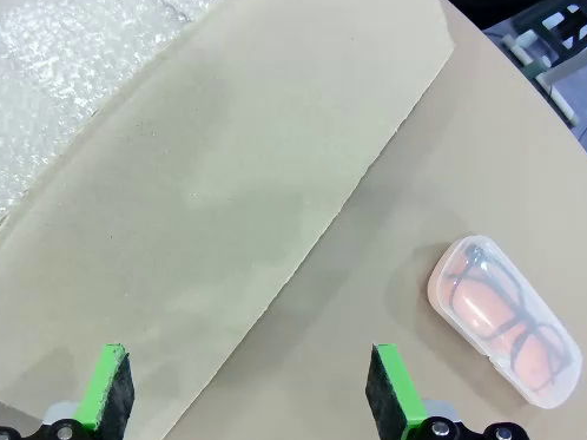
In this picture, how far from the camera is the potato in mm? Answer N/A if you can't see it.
N/A
Point to a pale pink case. Answer N/A if you can't see it.
(505,336)
